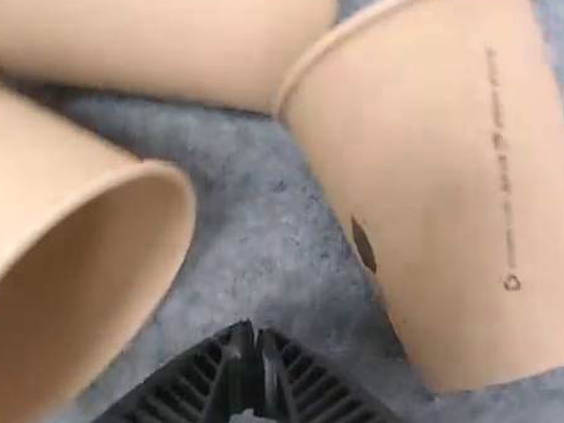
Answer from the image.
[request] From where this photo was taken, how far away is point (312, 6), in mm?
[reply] Point (312, 6) sits about 141 mm away.
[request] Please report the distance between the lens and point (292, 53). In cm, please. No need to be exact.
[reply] That's 15 cm.
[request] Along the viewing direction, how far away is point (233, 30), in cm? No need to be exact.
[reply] Around 14 cm.
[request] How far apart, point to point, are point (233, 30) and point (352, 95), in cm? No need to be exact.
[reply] Best guess: 4 cm.
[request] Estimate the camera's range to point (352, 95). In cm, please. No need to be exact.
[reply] Roughly 13 cm.
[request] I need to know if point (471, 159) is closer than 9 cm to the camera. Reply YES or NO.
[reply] NO
